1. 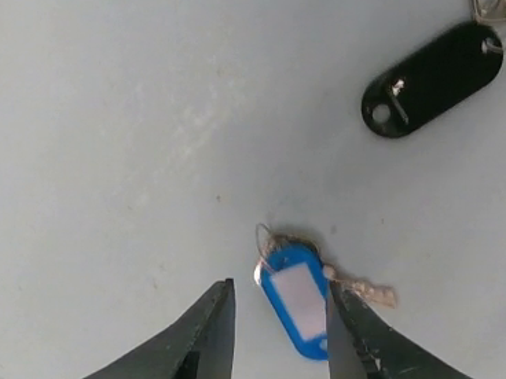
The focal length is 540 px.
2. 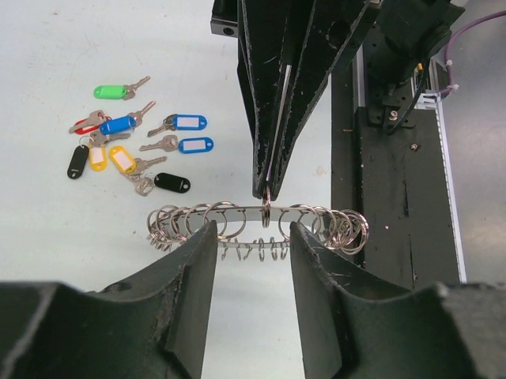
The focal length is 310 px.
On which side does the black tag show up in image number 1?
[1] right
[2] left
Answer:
1
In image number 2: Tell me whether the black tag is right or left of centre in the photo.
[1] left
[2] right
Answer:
1
